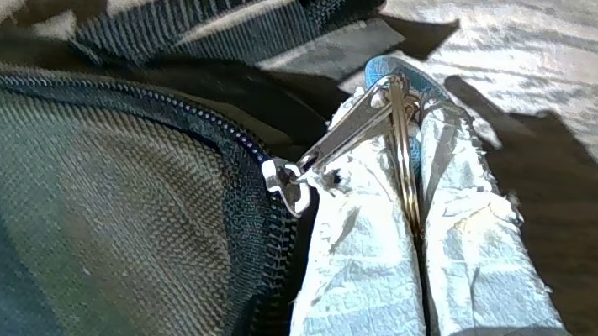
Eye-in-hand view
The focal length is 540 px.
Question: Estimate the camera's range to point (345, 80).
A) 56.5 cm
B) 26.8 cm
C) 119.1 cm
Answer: B)

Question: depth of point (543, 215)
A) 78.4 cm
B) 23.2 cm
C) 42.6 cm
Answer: B)

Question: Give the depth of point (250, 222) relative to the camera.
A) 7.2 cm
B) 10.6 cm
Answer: B)

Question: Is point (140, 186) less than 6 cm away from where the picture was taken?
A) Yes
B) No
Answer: B)

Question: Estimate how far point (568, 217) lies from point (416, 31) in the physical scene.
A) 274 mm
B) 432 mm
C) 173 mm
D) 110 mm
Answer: D)

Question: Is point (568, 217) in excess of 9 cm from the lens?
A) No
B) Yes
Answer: B)

